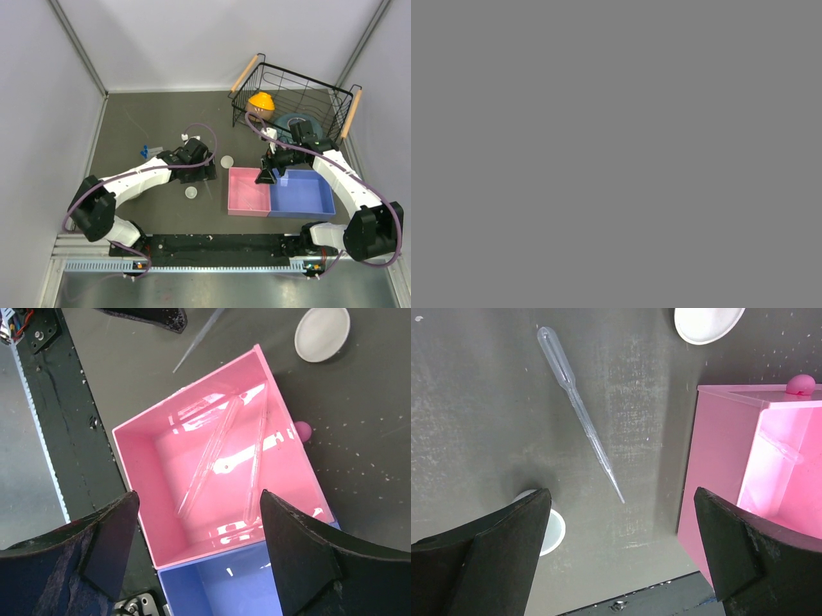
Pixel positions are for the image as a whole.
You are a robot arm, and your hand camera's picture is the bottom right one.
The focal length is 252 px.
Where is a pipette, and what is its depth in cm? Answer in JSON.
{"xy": [581, 413], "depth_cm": 19.1}
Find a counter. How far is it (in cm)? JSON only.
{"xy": [475, 404], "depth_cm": 16.6}
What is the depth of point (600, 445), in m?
0.206
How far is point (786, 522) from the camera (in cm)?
30.5
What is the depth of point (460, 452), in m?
0.175
